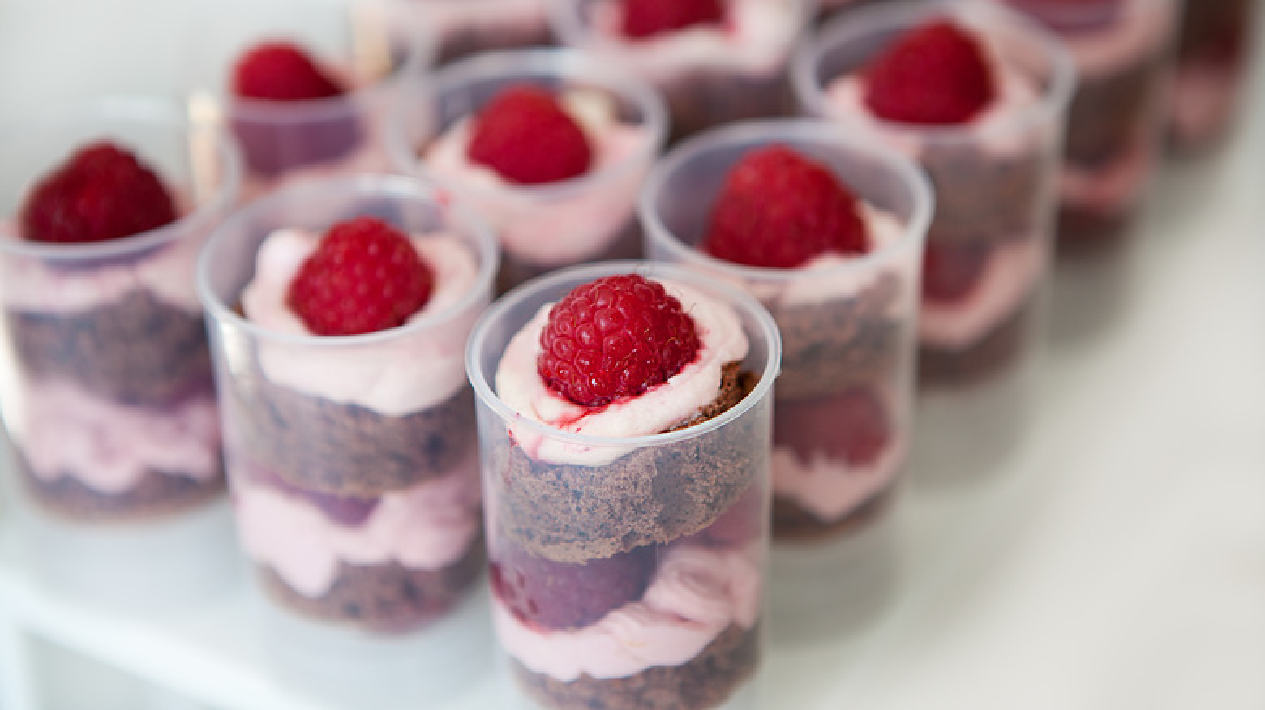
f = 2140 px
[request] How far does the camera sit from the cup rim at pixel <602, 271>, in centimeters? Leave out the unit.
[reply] 33.6
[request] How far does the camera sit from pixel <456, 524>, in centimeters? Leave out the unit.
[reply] 35.2
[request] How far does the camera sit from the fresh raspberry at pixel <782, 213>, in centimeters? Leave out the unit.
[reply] 35.2
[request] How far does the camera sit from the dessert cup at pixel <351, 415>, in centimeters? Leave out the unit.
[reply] 33.4
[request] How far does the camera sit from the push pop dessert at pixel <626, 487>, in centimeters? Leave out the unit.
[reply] 30.7
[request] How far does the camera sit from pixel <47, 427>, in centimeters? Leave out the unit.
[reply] 37.1
